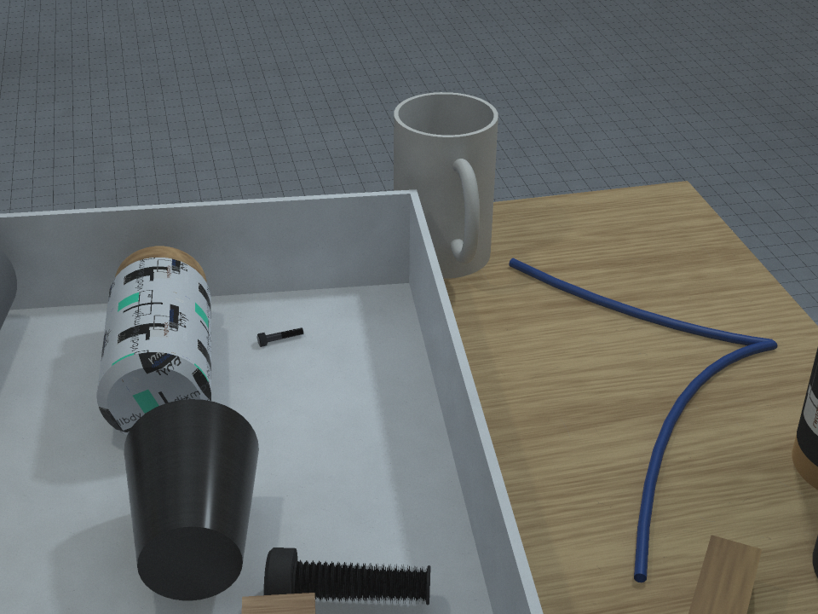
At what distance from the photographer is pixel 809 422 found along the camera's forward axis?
67.8cm

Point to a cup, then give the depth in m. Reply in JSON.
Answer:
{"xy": [190, 496], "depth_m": 0.580}

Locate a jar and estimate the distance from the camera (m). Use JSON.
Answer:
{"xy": [155, 336], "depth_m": 0.686}

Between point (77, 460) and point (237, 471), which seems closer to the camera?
point (237, 471)

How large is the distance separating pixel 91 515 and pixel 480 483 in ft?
0.707

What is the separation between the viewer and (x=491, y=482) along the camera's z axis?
58.2 cm

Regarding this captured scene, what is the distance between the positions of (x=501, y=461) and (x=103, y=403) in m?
0.231

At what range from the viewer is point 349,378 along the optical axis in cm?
76.1

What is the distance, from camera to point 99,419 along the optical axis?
72.5 cm

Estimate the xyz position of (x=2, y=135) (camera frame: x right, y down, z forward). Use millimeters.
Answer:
(-834, -352, 2468)

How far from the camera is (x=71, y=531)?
64.7 cm

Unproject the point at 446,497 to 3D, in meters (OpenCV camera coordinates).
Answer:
(0.021, 0.106, 0.672)

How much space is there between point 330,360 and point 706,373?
0.788 feet

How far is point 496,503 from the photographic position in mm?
573

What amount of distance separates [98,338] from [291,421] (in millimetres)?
158

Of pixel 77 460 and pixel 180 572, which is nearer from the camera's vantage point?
pixel 180 572

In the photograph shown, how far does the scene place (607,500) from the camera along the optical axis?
676 millimetres

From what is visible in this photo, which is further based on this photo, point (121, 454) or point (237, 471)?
point (121, 454)

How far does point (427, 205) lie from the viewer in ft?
2.732
